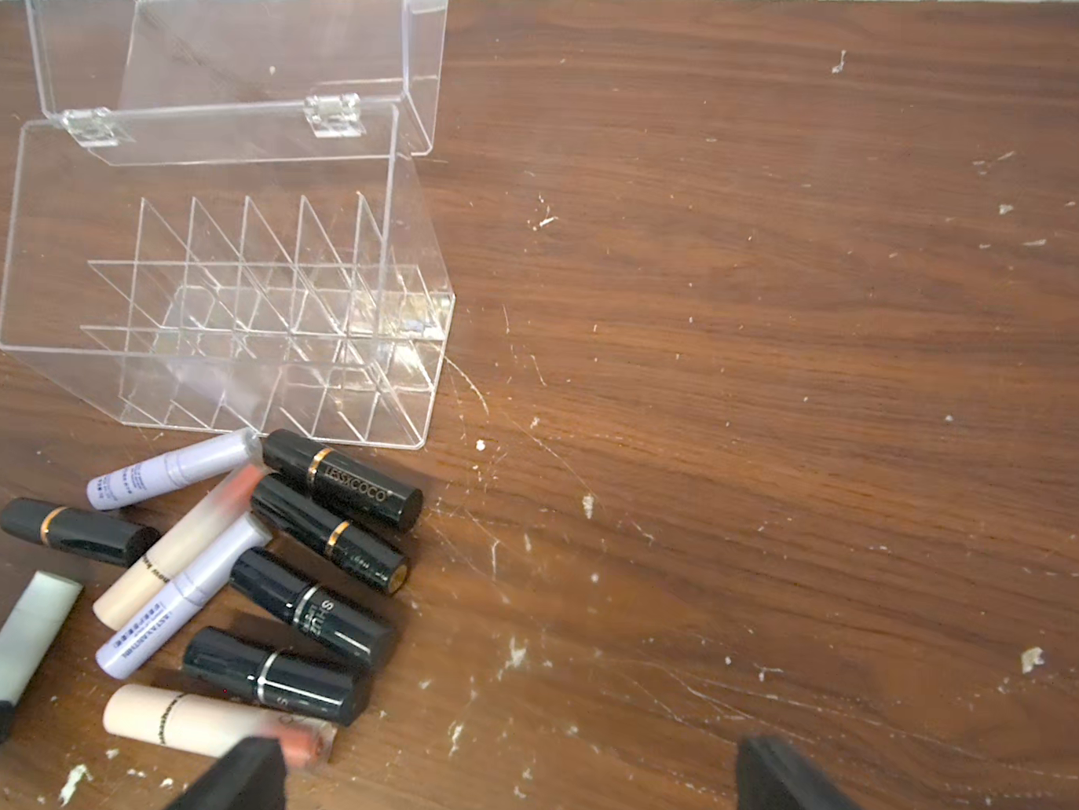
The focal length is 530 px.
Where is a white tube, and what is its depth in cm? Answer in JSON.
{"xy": [212, 456], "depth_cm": 26.7}
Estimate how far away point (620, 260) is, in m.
0.299
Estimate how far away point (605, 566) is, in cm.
23.4
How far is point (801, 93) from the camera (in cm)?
33.1
